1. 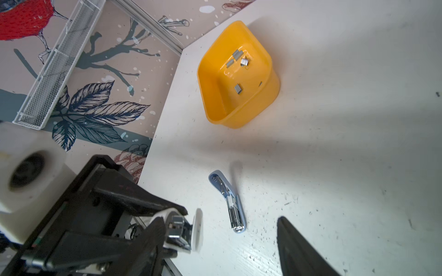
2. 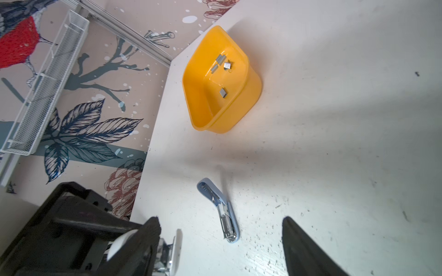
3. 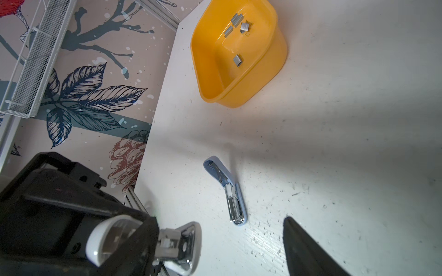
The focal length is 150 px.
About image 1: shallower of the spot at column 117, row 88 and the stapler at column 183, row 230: the stapler at column 183, row 230
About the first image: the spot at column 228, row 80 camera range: 0.43 m
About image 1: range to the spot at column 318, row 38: 0.28 m
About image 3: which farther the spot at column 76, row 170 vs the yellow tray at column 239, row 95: the yellow tray at column 239, row 95
